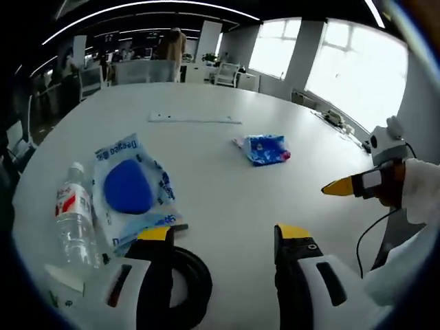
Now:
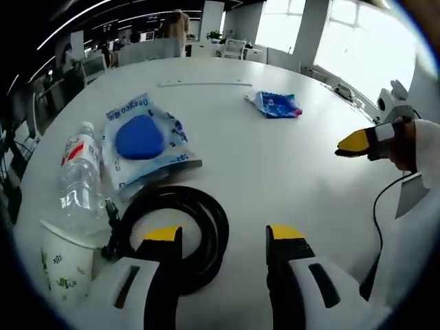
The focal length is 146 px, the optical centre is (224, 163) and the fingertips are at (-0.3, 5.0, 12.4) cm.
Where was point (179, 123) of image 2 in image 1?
[166, 175]
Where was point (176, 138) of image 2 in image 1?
[163, 194]
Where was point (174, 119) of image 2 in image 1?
[162, 170]
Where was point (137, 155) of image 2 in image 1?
[127, 209]
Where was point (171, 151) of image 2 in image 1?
[159, 209]
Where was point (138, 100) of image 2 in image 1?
[126, 142]
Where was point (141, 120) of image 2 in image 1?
[129, 166]
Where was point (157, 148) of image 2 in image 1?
[145, 202]
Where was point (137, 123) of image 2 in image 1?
[125, 169]
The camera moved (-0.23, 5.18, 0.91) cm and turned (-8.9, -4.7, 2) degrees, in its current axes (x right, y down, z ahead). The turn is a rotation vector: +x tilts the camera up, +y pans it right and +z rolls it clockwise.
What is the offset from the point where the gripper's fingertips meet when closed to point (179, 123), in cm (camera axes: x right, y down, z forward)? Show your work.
Match in image 1: (166, 175)
Lens distortion: too large to triangulate
Estimated depth ≈ 21.9 cm
Right of the camera ≈ -7.2 cm
Down from the camera ≈ -6.4 cm
From the fingertips = (right, down, depth) - fingertips = (-7.2, -6.4, 21.9) - (-0.3, 5.0, 12.4) = (-6.9, -11.4, 9.5) cm
Between the fingers? no
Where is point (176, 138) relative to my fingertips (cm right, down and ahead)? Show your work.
Match in image 1: (163, 194)
Lens distortion: too large to triangulate
Estimated depth ≈ 19.6 cm
Right of the camera ≈ -6.8 cm
Down from the camera ≈ -3.5 cm
From the fingertips = (right, down, depth) - fingertips = (-6.8, -3.5, 19.6) - (-0.3, 5.0, 12.4) = (-6.5, -8.5, 7.2) cm
Between the fingers? no
